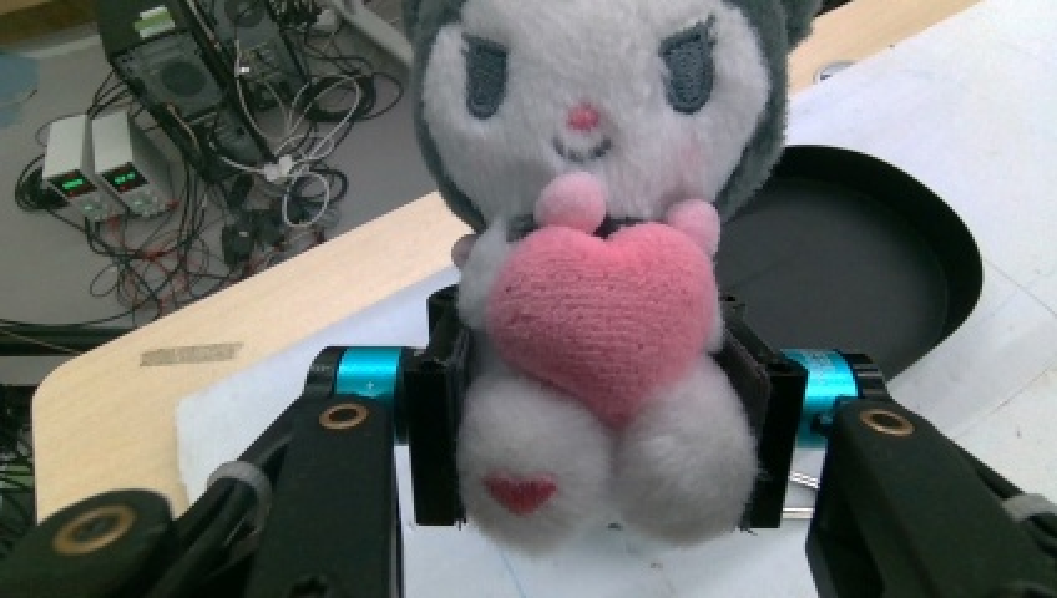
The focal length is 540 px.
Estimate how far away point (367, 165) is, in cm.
134.9
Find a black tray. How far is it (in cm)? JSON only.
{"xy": [848, 267], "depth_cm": 33.1}
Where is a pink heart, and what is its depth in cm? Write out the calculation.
Pixel: (599, 312)
Opposite edges: (513, 249), (693, 357)
Size in the image = sqrt((693 - 513)**2 + (357 - 249)**2) = 210 px
Physical size ~ 2.2 cm
Depth = focal length * physical size / size in the image = 540 * 2.2 / 210 = 5.7 cm
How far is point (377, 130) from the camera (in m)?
1.414
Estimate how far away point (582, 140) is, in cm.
6.2
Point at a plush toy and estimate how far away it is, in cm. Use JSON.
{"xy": [599, 105], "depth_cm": 6.1}
